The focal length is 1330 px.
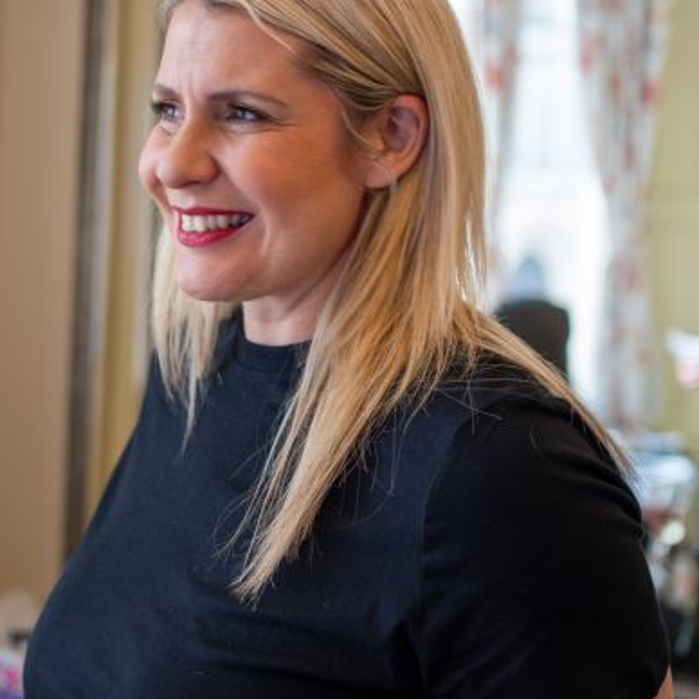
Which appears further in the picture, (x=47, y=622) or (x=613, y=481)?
(x=47, y=622)

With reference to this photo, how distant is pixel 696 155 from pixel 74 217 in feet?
4.07

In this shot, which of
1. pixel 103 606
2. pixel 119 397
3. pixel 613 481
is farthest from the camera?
pixel 119 397

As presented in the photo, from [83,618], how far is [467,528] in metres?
0.38

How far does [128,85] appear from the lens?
2663 millimetres

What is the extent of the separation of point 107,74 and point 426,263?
5.80 feet

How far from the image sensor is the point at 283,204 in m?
1.02

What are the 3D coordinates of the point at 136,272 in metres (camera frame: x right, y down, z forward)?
(-0.44, -0.16, 2.71)

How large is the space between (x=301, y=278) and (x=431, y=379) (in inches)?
6.1

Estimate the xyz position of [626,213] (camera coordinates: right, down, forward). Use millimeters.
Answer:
(470, -231, 2277)

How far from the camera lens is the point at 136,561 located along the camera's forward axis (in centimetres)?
109

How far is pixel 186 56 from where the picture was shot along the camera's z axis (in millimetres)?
1031

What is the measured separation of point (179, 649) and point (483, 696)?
0.81 feet

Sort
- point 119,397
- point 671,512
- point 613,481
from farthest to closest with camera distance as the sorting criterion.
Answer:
point 119,397, point 671,512, point 613,481

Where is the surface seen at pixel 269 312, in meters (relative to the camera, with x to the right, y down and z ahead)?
(-0.07, -0.03, 1.12)

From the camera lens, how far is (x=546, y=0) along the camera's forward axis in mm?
2308

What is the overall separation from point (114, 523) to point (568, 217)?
4.49 ft

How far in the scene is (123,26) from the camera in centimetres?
266

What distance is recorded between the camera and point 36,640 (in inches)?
45.3

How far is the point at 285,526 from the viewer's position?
956mm

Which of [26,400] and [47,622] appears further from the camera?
[26,400]

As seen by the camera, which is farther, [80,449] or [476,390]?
[80,449]

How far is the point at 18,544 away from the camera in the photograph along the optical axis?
284cm
